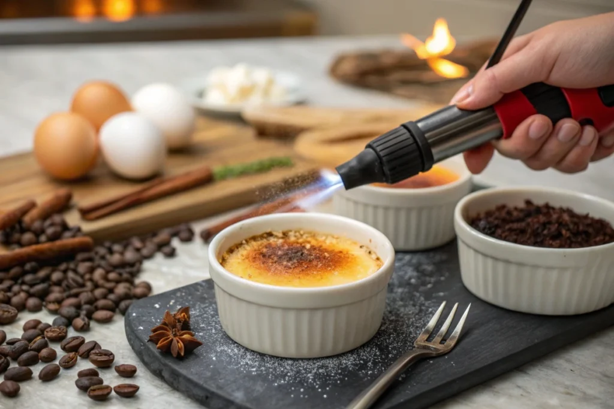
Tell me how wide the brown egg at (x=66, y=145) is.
~1.8 in

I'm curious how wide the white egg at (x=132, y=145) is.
~1.6 in

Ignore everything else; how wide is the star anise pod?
~0.9 in

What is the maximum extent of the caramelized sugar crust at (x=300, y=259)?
~3.2 in

